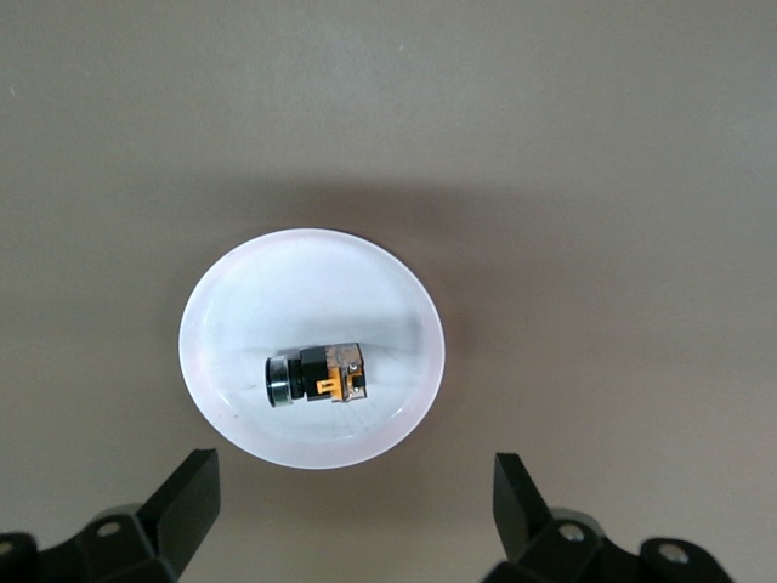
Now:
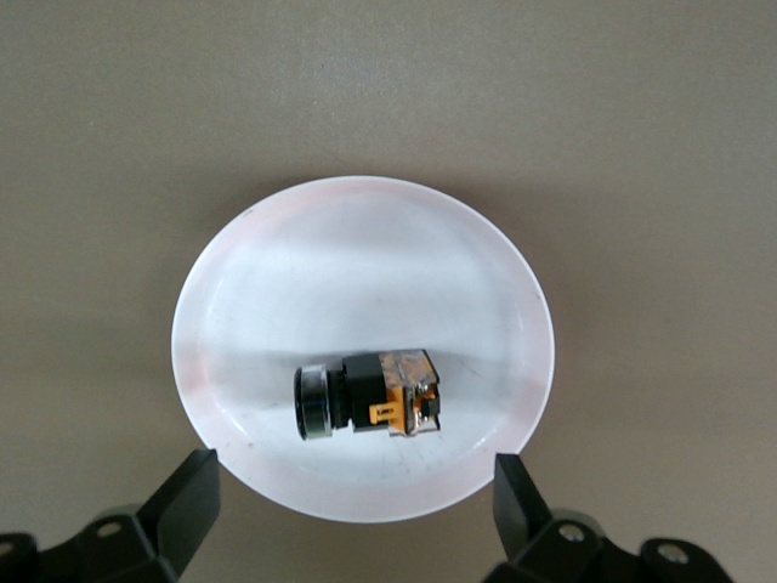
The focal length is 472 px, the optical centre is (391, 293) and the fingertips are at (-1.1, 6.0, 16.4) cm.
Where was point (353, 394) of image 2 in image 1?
[305, 373]
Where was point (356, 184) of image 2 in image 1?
[304, 232]
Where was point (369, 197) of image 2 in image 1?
[314, 240]
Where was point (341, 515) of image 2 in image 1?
[303, 463]
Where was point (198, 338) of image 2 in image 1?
[197, 340]
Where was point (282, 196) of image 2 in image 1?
[252, 242]
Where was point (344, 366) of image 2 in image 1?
[300, 356]
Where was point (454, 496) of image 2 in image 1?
[384, 447]
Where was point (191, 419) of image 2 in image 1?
[193, 398]
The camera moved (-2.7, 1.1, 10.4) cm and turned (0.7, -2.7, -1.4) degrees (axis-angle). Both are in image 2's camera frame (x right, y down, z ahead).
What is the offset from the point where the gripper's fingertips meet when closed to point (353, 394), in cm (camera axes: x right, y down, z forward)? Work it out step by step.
Match in image 1: (305, 373)
Lens distortion: small, but the shift is too small to rely on once the turn is undone
Estimated depth ≈ 21.3 cm
Right of the camera = (x - centre x) × depth / focal length = (353 - 391) × 21.3 / 472 = -1.7 cm
Down from the camera = (y - centre y) × depth / focal length = (394 - 293) × 21.3 / 472 = 4.6 cm
From the fingertips = (right, down, depth) - fingertips = (-1.7, 4.6, 21.3) - (-1.1, 6.0, 16.4) = (-0.6, -1.4, 4.9) cm
Would closing now pinch that exact spot? no
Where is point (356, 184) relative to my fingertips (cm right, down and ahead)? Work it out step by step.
Match in image 1: (304, 232)
Lens distortion: small
Corrected for the turn = (304, 232) rotated by (-0.7, 2.7, 1.4) degrees = (328, 236)
Disparity in y = 236 - 184 = 52 px
Pixels from centre = 236 - 293 = -57 px
Depth = (focal length × move down - pixels from centre × move ahead) / disparity = (472 × 1.1 - (-57) × 10.4) / 52 = (519.2 - (-592.8)) / 52 = 1112 / 52 = 21.4 cm
Right of the camera = (x - centre x) × depth / focal length = (356 - 391) × 21.4 / 472 = -1.6 cm
Down from the camera = (y - centre y) × depth / focal length = (184 - 293) × 21.4 / 472 = -4.9 cm
From the fingertips = (right, down, depth) - fingertips = (-1.6, -4.9, 21.4) - (-1.1, 6.0, 16.4) = (-0.5, -10.9, 5.0) cm
Would closing now pinch that exact spot? no
